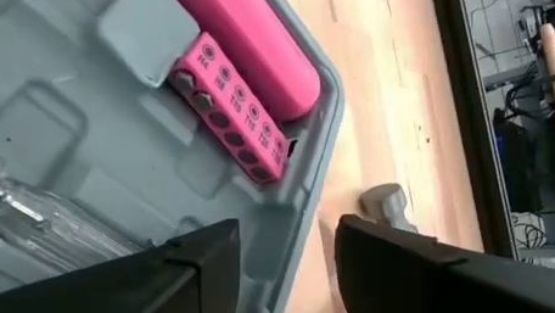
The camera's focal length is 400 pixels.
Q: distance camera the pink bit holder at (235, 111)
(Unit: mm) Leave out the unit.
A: 123
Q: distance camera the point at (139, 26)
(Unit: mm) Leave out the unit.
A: 110
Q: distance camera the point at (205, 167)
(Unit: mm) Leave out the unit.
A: 124
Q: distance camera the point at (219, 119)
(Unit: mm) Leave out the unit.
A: 123
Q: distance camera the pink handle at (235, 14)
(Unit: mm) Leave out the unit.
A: 125
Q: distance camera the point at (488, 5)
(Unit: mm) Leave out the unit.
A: 2968
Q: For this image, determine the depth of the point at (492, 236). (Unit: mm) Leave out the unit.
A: 336
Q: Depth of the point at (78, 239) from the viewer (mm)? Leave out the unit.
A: 90
